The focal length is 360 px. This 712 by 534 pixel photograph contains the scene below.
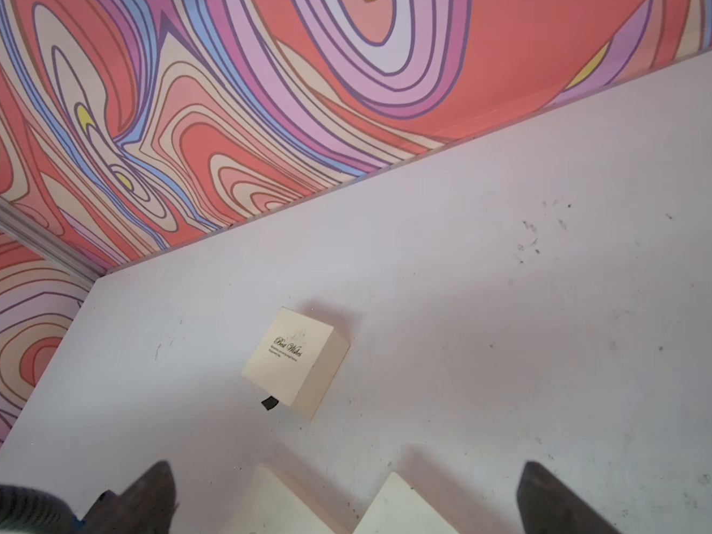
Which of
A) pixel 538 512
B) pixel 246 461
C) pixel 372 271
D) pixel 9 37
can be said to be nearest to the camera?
pixel 538 512

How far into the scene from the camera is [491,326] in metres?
0.317

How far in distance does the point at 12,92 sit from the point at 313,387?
60.8 centimetres

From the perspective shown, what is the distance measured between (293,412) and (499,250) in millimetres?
253

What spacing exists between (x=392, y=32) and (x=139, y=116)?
38.0 centimetres

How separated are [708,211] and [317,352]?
339 millimetres

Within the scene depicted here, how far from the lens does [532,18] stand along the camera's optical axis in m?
0.401

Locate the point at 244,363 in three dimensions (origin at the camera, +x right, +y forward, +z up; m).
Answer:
(-0.134, 0.425, -0.108)

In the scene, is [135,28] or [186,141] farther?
[186,141]

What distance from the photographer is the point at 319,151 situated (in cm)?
53.6

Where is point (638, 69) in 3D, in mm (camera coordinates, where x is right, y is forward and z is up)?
(321, 427, 209)

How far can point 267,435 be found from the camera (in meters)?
0.353

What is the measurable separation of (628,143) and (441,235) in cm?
19.4

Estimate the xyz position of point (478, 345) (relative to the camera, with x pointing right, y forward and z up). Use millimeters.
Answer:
(104, 312, -63)

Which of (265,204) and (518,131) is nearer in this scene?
(518,131)

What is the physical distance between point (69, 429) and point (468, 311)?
22.54 inches

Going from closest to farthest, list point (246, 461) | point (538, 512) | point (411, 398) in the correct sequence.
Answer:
1. point (538, 512)
2. point (411, 398)
3. point (246, 461)

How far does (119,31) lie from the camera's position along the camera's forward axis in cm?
45.1

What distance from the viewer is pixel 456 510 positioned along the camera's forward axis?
0.821ft

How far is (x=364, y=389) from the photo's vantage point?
0.335 metres

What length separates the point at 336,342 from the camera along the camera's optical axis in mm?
350

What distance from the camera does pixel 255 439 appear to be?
0.356 m

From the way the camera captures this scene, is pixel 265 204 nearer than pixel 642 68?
No
